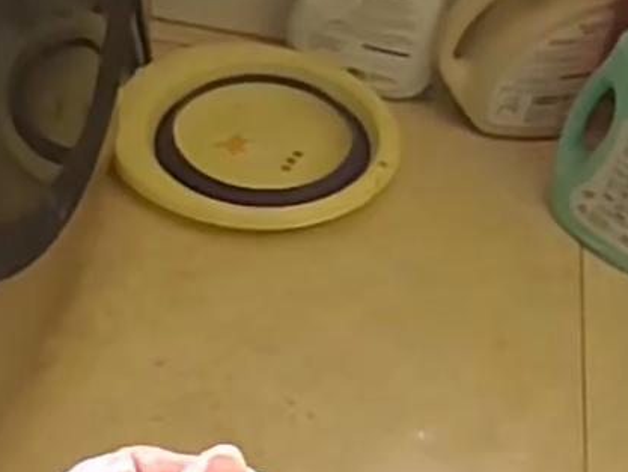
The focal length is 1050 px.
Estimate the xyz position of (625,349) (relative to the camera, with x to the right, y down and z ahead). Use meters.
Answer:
(0.310, 0.114, 1.040)

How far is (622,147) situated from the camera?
1.055 m

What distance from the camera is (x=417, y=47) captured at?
125.7cm

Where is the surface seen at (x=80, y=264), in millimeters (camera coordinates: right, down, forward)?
(-231, 30, 1039)

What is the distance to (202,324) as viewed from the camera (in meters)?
1.008

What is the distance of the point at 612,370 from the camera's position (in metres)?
1.015

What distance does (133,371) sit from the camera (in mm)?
953

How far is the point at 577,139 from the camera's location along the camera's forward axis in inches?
45.10

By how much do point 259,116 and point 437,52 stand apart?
21.9 centimetres

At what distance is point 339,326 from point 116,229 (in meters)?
0.255

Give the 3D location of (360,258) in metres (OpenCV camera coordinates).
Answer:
(0.048, 0.025, 1.080)

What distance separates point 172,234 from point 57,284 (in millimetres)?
137

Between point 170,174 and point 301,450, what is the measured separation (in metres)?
0.382

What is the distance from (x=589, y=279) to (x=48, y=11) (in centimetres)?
59.8

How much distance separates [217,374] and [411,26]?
500 millimetres

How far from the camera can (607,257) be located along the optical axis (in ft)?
3.714

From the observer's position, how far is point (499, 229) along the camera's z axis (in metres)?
1.122

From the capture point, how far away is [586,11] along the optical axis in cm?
115.5
